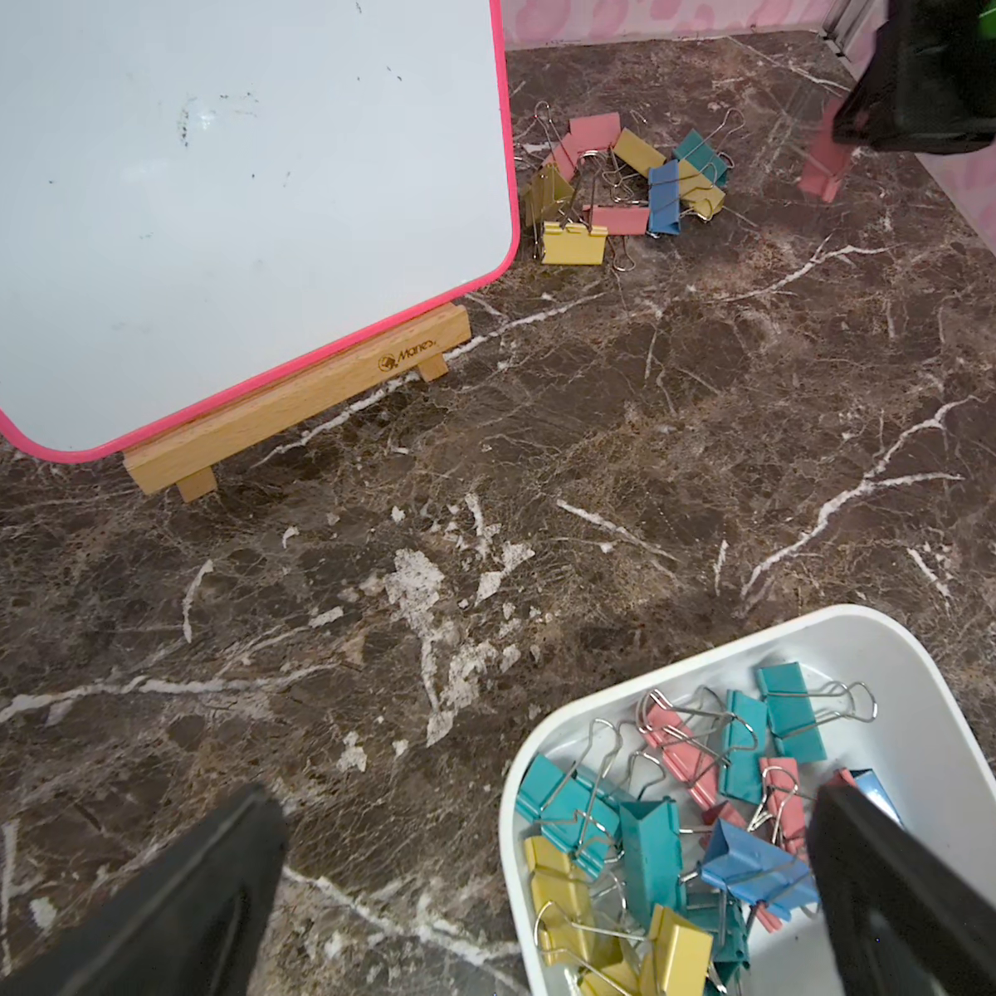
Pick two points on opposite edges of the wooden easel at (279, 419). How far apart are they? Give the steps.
Actual size ≈ 18.6 cm
Opposite edges: (138, 485), (470, 332)
Size in pixels = √((470 − 138)² + (485 − 332)²) = 366 px
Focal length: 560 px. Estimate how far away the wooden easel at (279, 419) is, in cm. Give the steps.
Depth = focal length × actual size ÷ size in pixels = 560 × 18.6 ÷ 366 = 28.5 cm
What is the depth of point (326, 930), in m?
0.26
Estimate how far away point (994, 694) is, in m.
0.37
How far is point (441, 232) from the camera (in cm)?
31.4
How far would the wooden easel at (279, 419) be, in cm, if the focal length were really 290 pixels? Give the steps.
Depth = focal length × actual size ÷ size in pixels = 290 × 18.6 ÷ 366 = 14.7 cm
